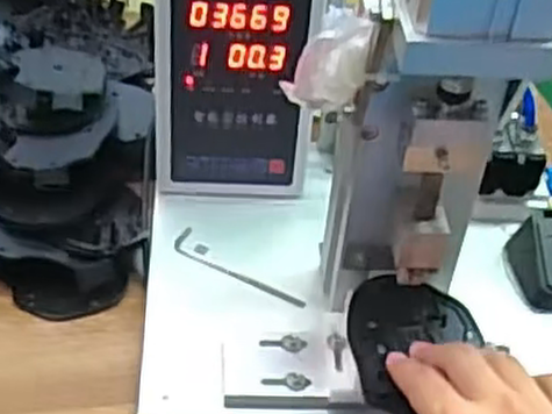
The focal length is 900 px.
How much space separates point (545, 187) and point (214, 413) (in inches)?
11.93

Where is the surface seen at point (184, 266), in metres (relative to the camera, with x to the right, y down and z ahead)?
(-0.061, 0.040, 0.599)

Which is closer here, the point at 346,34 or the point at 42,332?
the point at 346,34

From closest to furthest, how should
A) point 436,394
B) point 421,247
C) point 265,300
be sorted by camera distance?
point 436,394
point 421,247
point 265,300

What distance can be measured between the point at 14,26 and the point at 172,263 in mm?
337

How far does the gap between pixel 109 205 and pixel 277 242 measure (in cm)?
12.8

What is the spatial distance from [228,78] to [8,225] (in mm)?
182

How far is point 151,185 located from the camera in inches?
26.06

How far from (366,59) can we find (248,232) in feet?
0.743

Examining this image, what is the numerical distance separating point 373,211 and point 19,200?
277mm

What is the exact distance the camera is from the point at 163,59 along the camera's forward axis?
0.595m

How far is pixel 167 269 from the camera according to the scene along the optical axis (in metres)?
0.596

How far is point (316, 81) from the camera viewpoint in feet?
1.489

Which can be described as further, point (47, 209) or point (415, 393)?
point (47, 209)

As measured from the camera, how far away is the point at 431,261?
19.13 inches

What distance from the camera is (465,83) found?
1.404 ft

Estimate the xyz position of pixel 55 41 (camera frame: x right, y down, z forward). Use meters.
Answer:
(-0.198, -0.148, 0.807)

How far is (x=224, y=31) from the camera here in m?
0.585

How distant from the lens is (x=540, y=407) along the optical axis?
40.4cm

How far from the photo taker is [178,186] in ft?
2.174

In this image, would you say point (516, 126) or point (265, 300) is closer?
point (265, 300)

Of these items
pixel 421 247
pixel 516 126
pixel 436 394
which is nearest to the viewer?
pixel 436 394

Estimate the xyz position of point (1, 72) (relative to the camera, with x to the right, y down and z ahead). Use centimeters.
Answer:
(-22.5, -11.0, 73.6)
